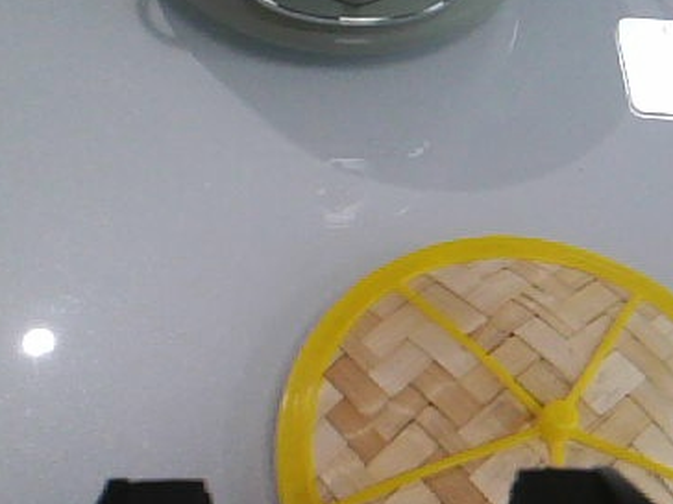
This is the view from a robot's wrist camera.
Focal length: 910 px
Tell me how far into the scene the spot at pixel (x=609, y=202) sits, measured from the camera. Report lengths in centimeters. That's 49.1 cm.
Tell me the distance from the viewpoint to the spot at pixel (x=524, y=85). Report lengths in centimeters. It's 53.7 cm away.
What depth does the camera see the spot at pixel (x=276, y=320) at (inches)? Maybe 17.0 in.
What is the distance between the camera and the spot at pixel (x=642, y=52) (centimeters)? It's roughly 56.2 cm from the lens.
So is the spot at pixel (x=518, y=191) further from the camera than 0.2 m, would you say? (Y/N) Y
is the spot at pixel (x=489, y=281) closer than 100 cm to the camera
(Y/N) Y
